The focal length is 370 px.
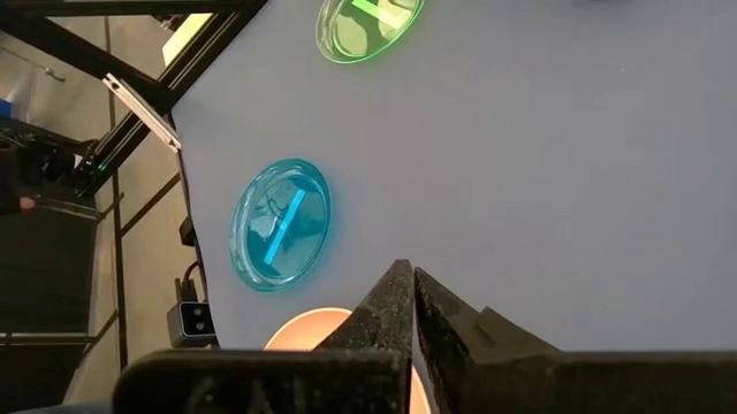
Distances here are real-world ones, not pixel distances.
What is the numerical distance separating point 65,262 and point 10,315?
38.9 cm

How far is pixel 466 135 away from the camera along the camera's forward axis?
34.3 centimetres

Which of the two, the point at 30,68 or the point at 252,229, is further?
the point at 30,68

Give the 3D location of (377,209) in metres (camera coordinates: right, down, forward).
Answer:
(0.008, 0.001, 0.371)

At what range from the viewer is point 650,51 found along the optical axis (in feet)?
0.92

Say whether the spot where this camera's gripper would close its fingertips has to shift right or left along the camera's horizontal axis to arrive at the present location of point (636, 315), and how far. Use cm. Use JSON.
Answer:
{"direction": "right", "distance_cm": 16.4}

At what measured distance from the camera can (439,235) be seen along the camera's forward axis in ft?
1.08

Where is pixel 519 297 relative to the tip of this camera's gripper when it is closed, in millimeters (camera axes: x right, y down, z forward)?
(104, 48, 172)

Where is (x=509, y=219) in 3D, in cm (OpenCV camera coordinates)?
(11.4, 0.8, 30.2)

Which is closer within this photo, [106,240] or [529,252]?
[529,252]

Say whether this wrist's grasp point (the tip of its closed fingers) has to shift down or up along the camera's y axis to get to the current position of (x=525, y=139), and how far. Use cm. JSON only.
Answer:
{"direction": "up", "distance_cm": 7.7}

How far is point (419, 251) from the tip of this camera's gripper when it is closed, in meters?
0.23

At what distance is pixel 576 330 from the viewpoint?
257mm

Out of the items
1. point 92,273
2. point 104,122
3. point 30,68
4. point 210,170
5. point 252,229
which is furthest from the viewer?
point 30,68

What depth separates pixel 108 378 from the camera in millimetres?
1920

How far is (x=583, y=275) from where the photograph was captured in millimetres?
264

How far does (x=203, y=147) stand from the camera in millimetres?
566

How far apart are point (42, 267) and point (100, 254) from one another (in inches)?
12.01

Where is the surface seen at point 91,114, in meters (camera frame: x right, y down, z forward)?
(-2.309, -0.789, 3.062)

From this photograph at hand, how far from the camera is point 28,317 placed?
1.93m

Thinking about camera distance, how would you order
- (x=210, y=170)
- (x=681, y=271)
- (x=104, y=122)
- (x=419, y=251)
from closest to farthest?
(x=681, y=271) < (x=419, y=251) < (x=210, y=170) < (x=104, y=122)

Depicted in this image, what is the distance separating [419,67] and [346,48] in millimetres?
115

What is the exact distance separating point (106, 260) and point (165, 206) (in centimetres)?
60.5

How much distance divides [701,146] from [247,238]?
1.409 ft

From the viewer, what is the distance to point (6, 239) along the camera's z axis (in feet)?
6.70

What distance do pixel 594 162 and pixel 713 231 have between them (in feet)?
0.27

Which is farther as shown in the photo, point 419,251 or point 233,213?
point 233,213
